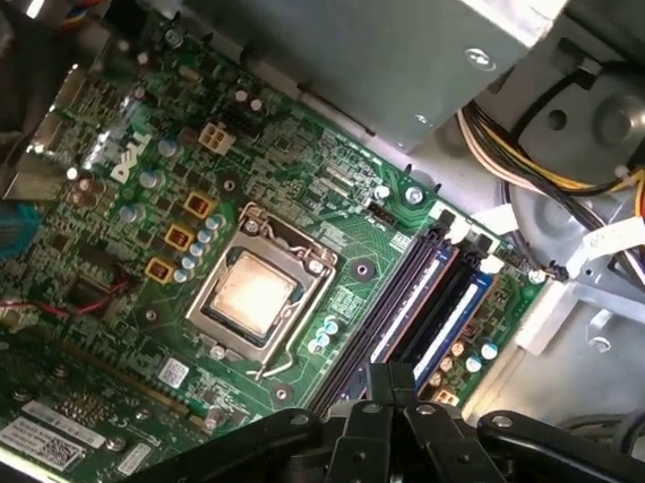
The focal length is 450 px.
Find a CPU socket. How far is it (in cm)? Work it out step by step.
Location: (271, 276)
Edge pixels: (225, 346), (297, 231)
Size in the image = √((297 - 225)² + (346 - 231)²) = 136 px
True size ≈ 6.6 cm
Distance = focal length × true size / size in the image = 450 × 6.6 / 136 = 21.8 cm
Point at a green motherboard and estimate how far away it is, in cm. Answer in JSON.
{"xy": [200, 172], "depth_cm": 21.1}
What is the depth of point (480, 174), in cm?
22.3
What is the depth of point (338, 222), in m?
0.215
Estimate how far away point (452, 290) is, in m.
0.203
